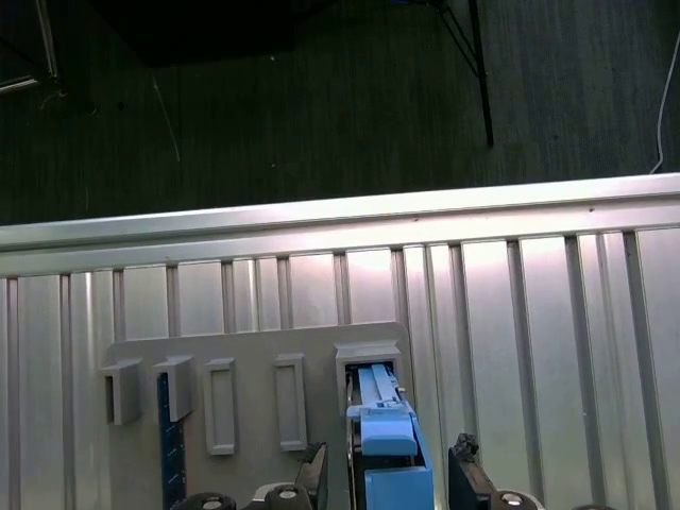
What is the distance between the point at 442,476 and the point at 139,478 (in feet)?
0.662

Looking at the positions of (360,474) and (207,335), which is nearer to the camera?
(360,474)

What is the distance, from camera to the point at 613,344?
28.1 cm

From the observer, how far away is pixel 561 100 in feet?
3.578

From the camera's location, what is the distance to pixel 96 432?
284 millimetres

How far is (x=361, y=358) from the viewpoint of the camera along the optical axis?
0.241m

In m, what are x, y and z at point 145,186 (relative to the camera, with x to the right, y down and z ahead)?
(-0.525, -0.198, 1.126)

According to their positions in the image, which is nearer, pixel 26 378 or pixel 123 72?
pixel 26 378

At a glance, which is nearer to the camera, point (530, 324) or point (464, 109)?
point (530, 324)

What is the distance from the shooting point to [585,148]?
1.080 m

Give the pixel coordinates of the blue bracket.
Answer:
(398,489)

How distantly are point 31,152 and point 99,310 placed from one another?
115.3 cm

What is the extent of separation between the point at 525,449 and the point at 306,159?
0.940 metres

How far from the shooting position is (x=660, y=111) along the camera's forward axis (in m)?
1.082

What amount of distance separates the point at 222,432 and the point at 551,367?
0.222 meters

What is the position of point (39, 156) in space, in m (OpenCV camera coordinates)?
(-0.829, -0.285, 1.147)

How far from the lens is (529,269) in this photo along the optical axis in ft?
0.931

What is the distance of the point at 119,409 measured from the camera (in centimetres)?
25.7
